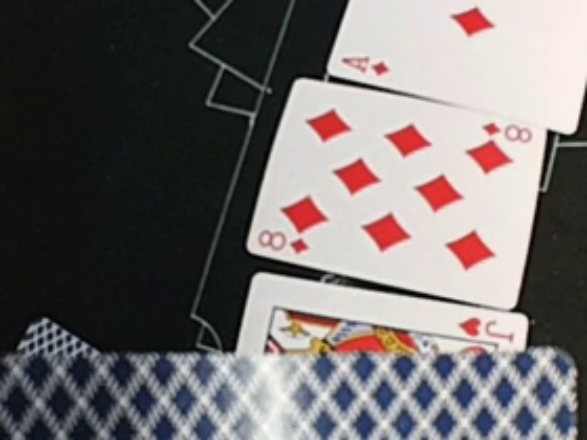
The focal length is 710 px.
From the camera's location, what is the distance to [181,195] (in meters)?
0.232

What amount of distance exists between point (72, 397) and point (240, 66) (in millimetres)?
193

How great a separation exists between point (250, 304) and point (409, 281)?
0.161ft

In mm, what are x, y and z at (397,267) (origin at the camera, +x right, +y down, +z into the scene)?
(31, 14, 211)

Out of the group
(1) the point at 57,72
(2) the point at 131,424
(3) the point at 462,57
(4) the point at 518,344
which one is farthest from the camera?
(1) the point at 57,72

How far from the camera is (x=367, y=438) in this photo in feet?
0.208

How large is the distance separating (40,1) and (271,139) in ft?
0.400

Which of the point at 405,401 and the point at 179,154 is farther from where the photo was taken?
the point at 179,154

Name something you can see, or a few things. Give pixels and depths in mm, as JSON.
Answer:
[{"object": "eight", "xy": [399, 177], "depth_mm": 218}, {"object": "ace", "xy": [474, 36], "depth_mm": 227}, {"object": "jack", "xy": [376, 334], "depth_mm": 206}]

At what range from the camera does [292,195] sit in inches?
8.77

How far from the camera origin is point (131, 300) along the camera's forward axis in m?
0.225

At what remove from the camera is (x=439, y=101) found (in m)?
0.223

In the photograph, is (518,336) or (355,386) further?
(518,336)

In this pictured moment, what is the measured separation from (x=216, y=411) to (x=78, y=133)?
0.203 meters

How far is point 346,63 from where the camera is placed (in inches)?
9.18

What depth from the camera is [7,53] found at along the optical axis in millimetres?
265

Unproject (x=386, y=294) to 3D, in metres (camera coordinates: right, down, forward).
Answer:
(0.028, 0.022, 0.208)

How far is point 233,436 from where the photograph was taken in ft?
0.204
